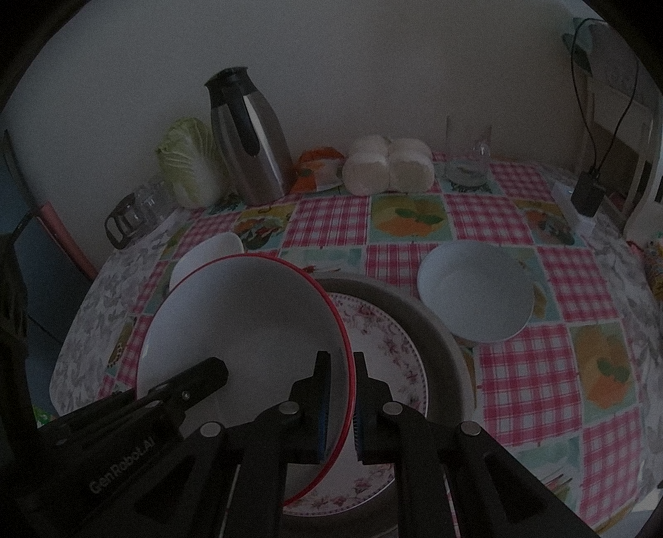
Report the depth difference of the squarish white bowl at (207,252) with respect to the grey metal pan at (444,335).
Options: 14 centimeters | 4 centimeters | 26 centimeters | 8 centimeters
14 centimeters
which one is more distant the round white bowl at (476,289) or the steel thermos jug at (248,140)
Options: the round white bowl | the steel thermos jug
the steel thermos jug
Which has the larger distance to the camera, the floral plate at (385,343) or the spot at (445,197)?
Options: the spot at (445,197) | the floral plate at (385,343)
the spot at (445,197)
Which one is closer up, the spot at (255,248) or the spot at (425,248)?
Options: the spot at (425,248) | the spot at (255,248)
the spot at (425,248)
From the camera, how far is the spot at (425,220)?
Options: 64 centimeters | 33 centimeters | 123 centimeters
33 centimeters
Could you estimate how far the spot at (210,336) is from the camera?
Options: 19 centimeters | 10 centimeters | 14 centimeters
14 centimeters
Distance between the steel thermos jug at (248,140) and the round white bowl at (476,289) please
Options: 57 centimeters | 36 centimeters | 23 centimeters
36 centimeters
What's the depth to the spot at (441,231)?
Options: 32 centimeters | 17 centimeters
32 centimeters
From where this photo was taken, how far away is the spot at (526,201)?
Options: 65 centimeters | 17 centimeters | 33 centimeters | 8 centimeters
33 centimeters
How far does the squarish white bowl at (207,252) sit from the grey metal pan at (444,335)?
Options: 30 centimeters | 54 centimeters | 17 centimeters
30 centimeters
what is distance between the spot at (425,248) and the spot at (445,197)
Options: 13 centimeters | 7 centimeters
13 centimeters
